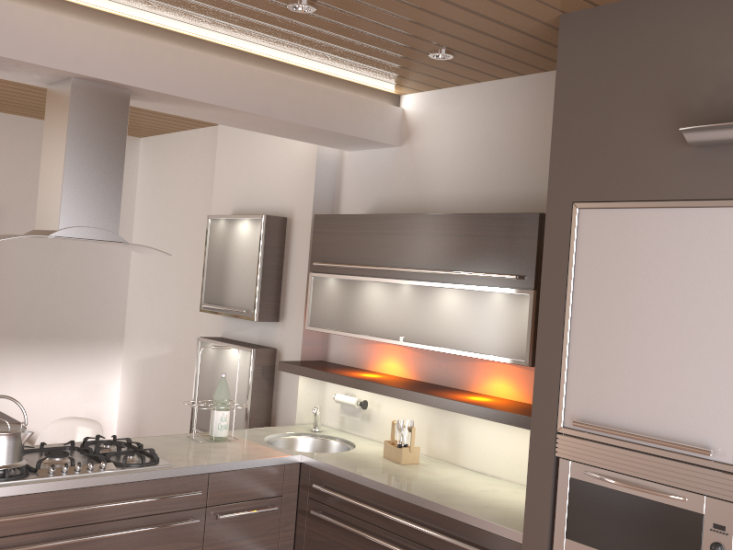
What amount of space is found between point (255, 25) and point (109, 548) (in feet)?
6.95

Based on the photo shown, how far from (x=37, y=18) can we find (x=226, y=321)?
2.47m

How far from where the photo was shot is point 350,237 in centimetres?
398

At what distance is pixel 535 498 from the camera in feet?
9.13

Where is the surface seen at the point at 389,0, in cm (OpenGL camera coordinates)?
(8, 94, -278)

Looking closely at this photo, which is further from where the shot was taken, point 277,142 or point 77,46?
point 277,142

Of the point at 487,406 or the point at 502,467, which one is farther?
the point at 502,467

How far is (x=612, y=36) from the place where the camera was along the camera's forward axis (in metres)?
2.66

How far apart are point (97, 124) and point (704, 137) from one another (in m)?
2.20

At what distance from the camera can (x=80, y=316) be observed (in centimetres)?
612

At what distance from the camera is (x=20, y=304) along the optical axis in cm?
582

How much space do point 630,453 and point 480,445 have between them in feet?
4.06

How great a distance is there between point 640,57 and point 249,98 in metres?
1.70

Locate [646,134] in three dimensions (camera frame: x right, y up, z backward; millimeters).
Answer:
(868, 436, -2555)

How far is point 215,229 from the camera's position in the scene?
16.1 feet

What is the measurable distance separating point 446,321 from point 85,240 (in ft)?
5.01

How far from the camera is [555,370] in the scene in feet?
9.02

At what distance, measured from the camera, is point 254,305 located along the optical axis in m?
4.55

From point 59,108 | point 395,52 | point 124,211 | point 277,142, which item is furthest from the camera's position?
point 124,211

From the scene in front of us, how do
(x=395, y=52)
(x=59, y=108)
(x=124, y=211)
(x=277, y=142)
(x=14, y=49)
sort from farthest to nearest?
(x=124, y=211), (x=277, y=142), (x=395, y=52), (x=59, y=108), (x=14, y=49)

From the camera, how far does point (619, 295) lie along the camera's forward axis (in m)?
2.60

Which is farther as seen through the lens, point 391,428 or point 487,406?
point 391,428

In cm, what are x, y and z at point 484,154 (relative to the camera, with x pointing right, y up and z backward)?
(55, 56, -380)
